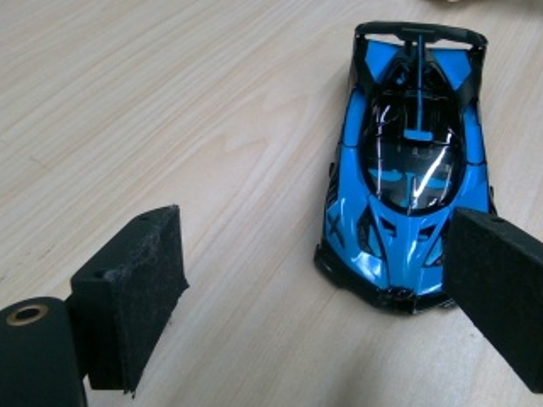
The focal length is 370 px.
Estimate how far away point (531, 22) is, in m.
0.25
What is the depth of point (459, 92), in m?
0.17
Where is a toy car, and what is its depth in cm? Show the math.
Location: (408, 172)
Opposite edges: (337, 153), (487, 179)
Span in the image = √((487 - 337)² + (179 - 153)²) = 152 px
True span ≈ 6.3 cm
Depth = focal length · true span / span in the image = 370 · 6.3 / 152 = 15.3 cm
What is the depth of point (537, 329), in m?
0.07
